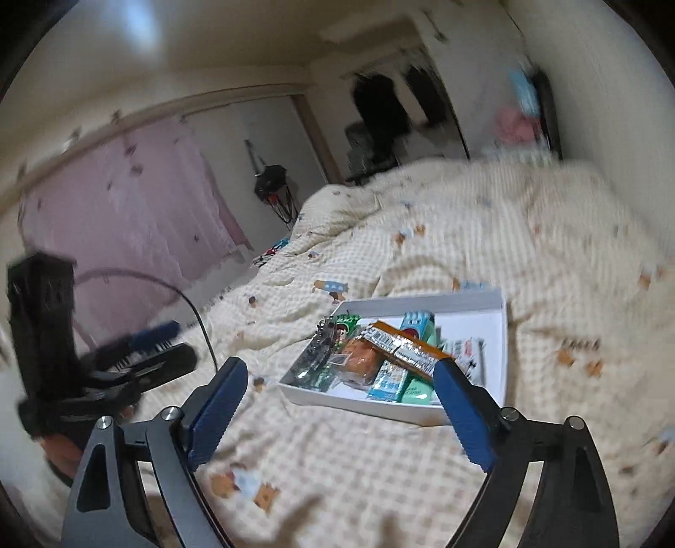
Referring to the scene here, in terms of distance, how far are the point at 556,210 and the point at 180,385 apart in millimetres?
1001

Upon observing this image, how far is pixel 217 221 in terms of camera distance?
1.653m

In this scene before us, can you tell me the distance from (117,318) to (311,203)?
4.208 ft

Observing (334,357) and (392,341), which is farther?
(334,357)

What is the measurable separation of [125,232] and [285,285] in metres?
1.245

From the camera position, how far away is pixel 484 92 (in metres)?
1.281

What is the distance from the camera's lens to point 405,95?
64.70 inches

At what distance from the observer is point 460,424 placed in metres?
0.080

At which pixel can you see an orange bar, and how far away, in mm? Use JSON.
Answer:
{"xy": [404, 345], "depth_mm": 277}

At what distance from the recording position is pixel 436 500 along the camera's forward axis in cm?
13.4

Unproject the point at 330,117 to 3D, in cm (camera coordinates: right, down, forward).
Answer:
(-10.6, -190.5, 246.4)

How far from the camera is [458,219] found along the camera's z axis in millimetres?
436

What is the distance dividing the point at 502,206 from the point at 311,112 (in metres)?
2.865

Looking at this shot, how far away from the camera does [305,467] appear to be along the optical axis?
0.193m

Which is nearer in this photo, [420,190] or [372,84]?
[420,190]

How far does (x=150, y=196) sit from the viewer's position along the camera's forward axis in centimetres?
124.3

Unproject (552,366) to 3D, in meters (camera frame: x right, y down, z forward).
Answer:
(0.224, 0.083, 0.196)

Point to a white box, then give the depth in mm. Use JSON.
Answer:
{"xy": [504, 320], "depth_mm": 251}

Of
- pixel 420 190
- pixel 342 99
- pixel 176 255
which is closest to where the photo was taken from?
pixel 420 190
